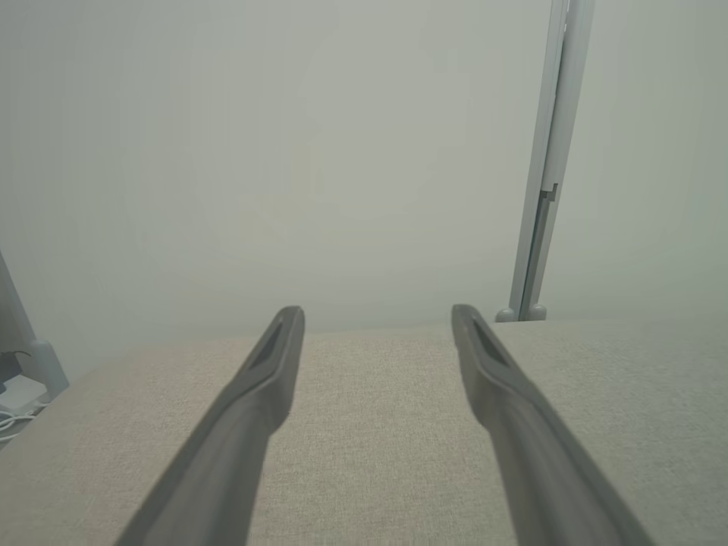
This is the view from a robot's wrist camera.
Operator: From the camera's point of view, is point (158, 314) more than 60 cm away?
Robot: yes
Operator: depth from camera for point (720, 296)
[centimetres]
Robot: 79.4 cm
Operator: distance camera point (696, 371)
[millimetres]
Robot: 361 mm
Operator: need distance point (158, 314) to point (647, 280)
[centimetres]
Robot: 104.2 cm
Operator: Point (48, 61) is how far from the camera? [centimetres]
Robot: 56.8 cm
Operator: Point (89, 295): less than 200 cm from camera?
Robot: yes
